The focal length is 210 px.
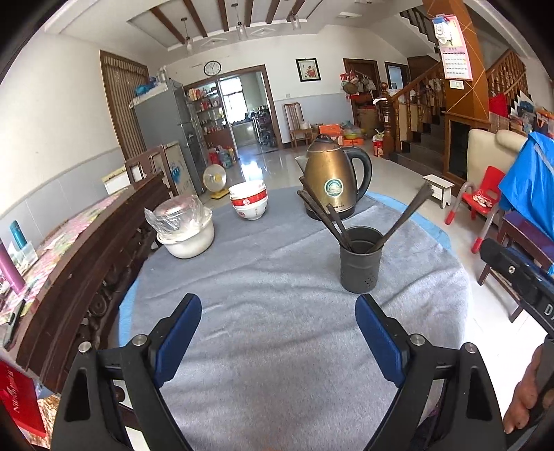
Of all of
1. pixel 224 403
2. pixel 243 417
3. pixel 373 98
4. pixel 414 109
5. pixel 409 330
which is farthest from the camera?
pixel 373 98

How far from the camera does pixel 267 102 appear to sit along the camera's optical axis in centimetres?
390.0

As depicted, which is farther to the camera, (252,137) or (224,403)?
(252,137)

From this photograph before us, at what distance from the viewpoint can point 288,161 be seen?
140.70 inches

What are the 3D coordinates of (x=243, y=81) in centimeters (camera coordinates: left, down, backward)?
(72.1, -345.1, -373.5)

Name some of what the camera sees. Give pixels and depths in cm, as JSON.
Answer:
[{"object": "floor", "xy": [256, 160], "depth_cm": 412.3}]

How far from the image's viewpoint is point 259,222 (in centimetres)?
66.5

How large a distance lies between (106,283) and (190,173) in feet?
8.295

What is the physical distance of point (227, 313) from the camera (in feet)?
1.292

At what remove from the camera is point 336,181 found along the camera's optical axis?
1.730ft

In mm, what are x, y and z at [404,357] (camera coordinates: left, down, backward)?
(-49, 46, -62)

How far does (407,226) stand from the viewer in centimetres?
47.6

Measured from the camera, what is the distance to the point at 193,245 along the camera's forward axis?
549 millimetres

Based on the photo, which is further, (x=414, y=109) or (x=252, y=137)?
(x=252, y=137)

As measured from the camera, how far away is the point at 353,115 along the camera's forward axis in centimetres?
417.7

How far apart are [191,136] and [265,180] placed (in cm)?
133.5

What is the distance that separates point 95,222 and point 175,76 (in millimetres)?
4527

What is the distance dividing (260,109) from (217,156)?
1.544 meters
